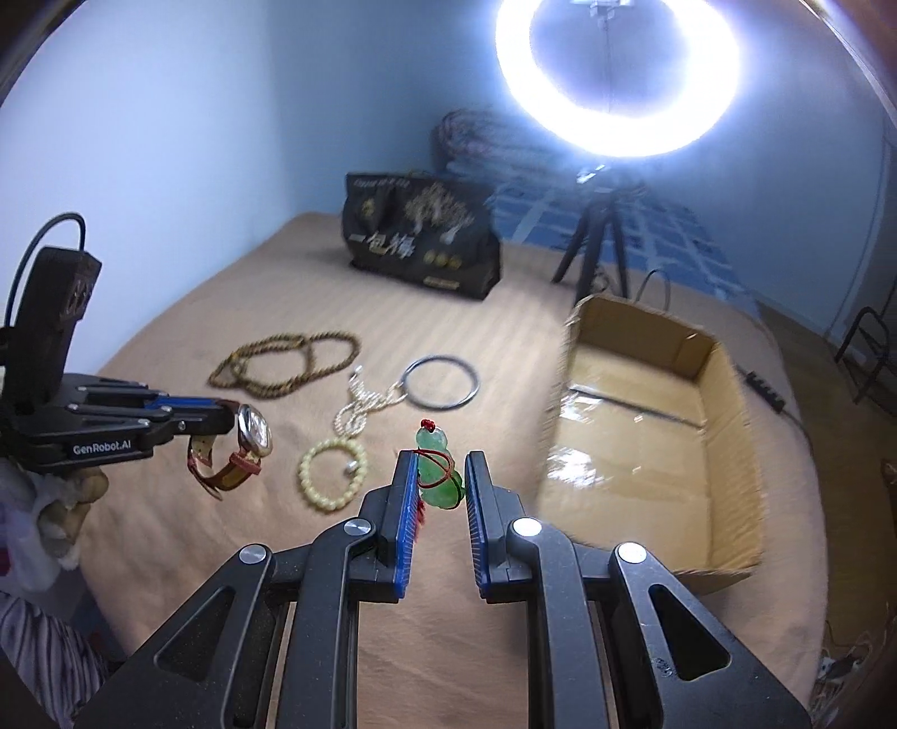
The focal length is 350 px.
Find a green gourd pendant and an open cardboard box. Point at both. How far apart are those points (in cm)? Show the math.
Green gourd pendant: pixel (440, 477), depth ≈ 12.0 cm
Open cardboard box: pixel (645, 432), depth ≈ 26.8 cm
Offset in the image plane ≈ 18.5 cm
Depth offset = 26.8 − 12.0 = 14.8 cm
Straight-line distance = √(offset in the image plane² + depth offset²) = √(18.5² + 14.8²) = 23.7 cm
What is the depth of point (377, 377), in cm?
33.1
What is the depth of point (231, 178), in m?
0.480
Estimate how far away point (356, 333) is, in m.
0.382
